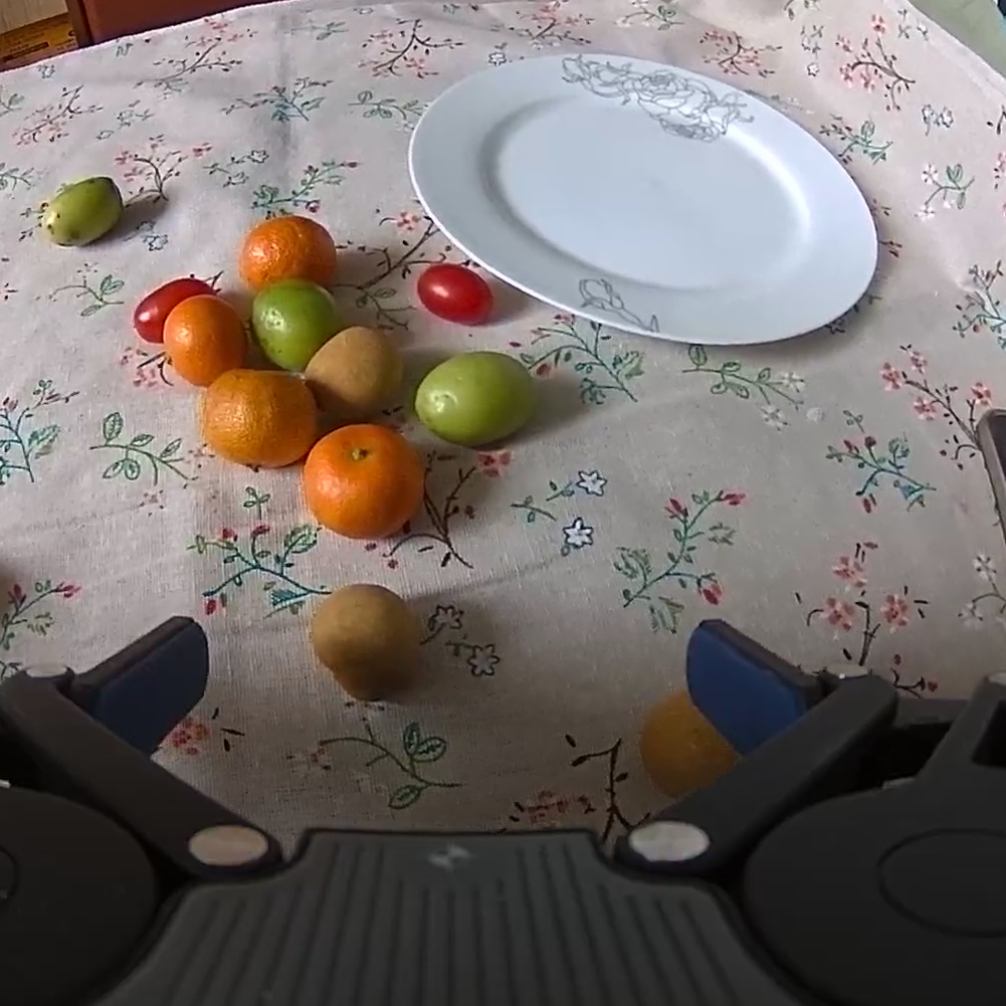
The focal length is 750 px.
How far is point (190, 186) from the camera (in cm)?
30.2
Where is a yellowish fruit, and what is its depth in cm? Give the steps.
Pixel: (354, 379)
Edge pixels: (316, 397), (397, 349)
Span in pixels = √((397 - 316)² + (397 - 349)²) = 94 px
Real span ≈ 2.8 cm
Depth = focal length × real span / span in pixels = 750 × 2.8 / 94 = 22.3 cm
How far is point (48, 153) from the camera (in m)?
0.331
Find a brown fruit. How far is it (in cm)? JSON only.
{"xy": [683, 751], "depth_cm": 15.7}
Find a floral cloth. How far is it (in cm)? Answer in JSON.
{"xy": [800, 492], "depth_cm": 21.8}
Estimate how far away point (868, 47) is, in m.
0.304
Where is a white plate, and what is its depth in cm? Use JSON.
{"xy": [649, 198], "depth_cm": 29.6}
